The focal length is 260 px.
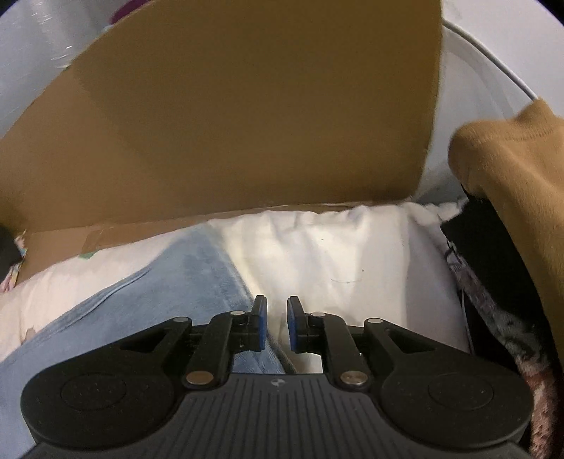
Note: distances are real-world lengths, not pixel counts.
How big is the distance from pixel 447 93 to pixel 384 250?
0.131 meters

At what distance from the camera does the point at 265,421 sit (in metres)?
0.041

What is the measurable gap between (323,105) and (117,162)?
0.207 meters

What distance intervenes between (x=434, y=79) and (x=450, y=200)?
0.406 feet

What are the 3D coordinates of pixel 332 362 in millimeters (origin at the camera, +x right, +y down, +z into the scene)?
(13, 32, 60)

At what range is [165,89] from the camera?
0.144 metres

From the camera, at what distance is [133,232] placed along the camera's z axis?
0.300 meters

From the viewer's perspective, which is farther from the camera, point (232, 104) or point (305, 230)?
point (305, 230)

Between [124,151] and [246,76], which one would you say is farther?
[124,151]

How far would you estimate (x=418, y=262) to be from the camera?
163 mm

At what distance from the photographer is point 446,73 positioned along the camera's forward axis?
0.443 feet

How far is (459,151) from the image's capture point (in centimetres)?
11.6

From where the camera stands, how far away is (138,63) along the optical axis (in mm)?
123

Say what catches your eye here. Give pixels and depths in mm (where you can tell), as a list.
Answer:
- jeans (176, 282)
- white sheet (335, 261): 177 mm

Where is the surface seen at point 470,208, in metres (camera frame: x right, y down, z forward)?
(0.111, -0.016, 0.123)

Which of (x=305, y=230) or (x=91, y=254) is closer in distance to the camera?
(x=305, y=230)

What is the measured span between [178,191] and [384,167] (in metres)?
0.193

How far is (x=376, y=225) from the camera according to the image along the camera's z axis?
0.590 feet
